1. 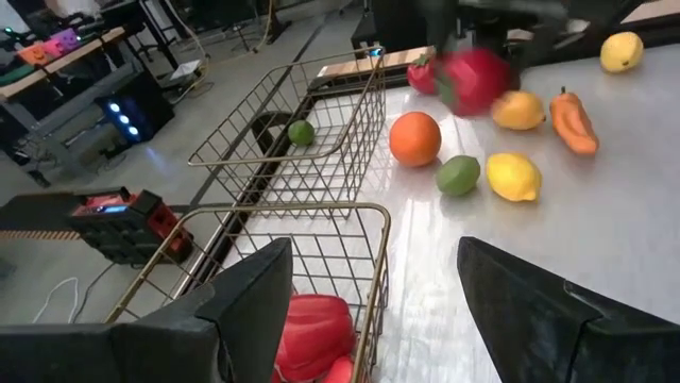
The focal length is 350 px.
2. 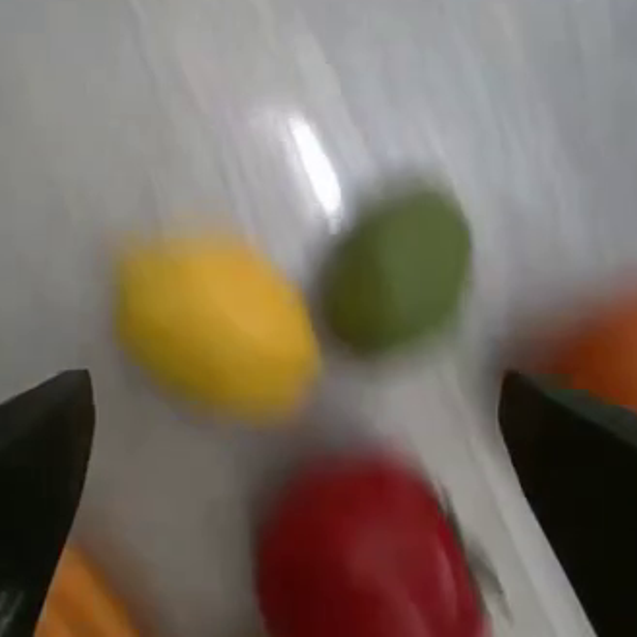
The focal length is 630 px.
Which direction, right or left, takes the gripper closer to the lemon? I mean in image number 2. left
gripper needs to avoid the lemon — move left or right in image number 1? left
